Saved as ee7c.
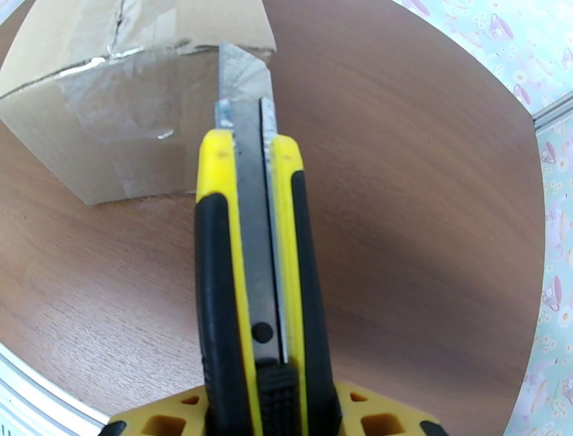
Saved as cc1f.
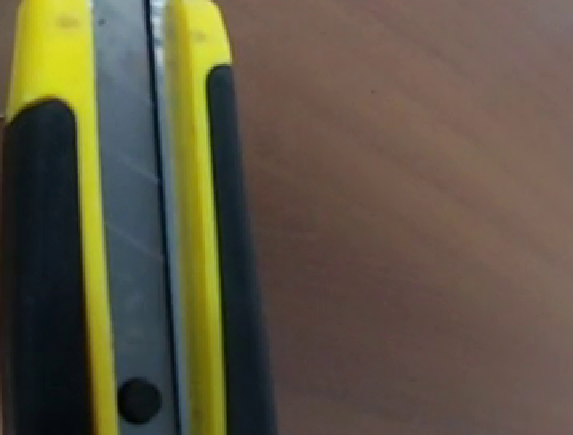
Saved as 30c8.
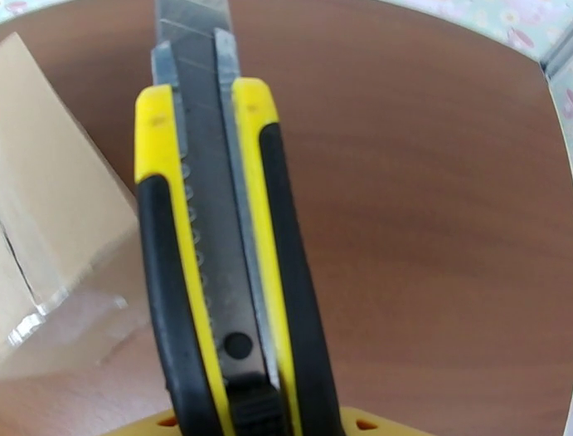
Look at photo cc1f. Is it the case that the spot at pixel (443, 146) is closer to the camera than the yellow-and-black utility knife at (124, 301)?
No.

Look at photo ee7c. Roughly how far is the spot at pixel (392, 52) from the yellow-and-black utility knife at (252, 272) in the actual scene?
~41 cm.

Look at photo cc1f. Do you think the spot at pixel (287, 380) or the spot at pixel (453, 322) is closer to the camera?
The spot at pixel (287, 380).

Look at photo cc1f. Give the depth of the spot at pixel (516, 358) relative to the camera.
~39 cm.

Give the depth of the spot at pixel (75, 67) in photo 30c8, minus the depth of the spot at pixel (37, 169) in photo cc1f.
30 cm.

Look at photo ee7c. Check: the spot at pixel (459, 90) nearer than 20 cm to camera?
No.

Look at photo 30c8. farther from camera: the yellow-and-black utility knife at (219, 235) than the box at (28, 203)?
No.

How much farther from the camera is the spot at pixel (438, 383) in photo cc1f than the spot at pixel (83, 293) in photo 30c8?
21 cm.

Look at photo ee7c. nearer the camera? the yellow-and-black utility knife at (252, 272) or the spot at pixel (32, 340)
The yellow-and-black utility knife at (252, 272).

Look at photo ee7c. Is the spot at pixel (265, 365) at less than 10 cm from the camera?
Yes.

